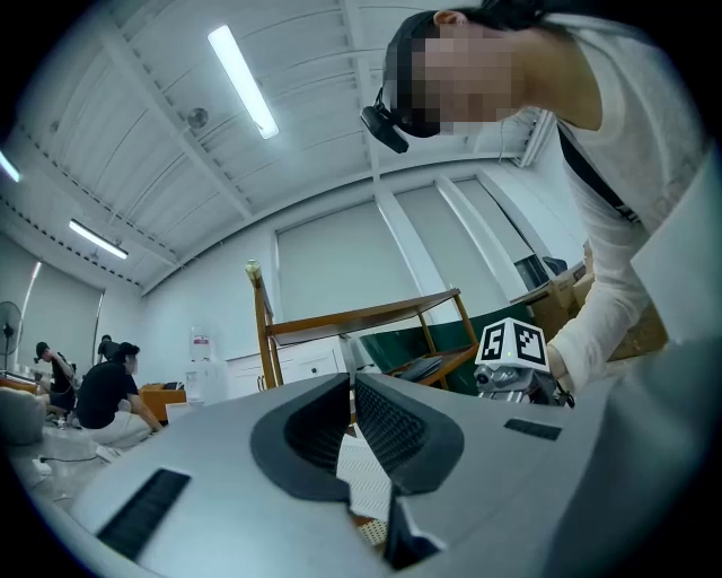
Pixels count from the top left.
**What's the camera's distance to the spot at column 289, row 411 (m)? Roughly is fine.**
0.07 metres.

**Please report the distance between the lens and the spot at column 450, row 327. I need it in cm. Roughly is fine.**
87 centimetres.

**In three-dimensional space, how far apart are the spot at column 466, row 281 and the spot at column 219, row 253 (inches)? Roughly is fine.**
148 inches.

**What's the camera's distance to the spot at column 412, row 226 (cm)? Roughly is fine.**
201 centimetres.

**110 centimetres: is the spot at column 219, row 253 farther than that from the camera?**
Yes.

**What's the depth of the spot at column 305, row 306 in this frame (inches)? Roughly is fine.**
80 inches.

